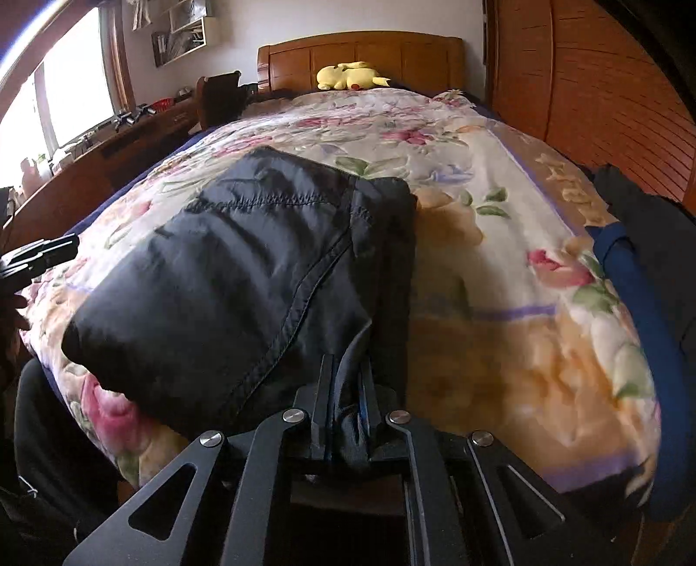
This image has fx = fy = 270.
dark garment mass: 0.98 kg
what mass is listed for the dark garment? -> The dark garment's mass is listed as 0.98 kg.
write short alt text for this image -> A robot gripper faces a dark garment laid on a neatly covered bed in a home.
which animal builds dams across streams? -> The beaver
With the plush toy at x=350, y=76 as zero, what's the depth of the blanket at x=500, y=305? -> -101.4 centimeters
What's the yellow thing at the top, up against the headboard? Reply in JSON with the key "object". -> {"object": "plush toy"}
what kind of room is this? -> A bedroom
